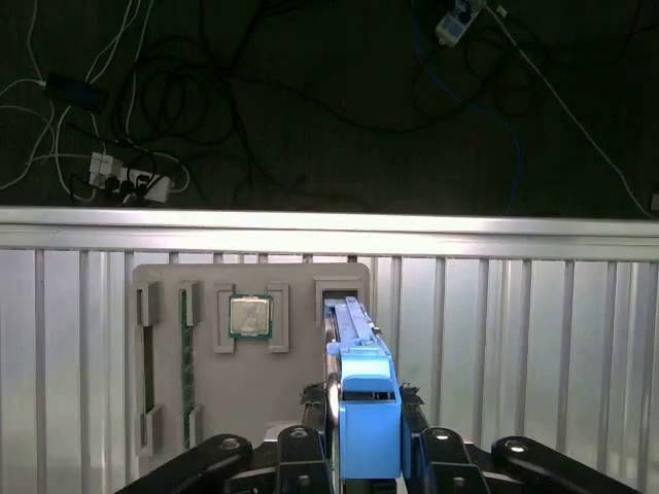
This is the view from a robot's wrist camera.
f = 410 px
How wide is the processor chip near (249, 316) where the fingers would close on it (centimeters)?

about 3.5cm

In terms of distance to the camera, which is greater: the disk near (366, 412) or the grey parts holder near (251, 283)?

the grey parts holder

